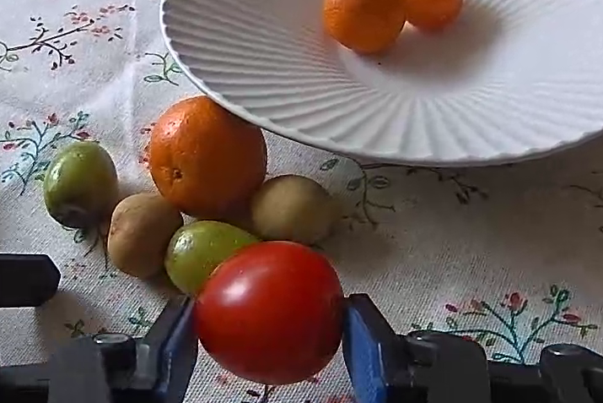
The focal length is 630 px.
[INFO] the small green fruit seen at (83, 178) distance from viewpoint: 21.1 cm.
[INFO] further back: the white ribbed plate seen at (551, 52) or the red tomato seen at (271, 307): The white ribbed plate.
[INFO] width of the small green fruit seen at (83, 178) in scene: 2.7 cm.
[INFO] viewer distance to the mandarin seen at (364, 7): 25.4 cm.
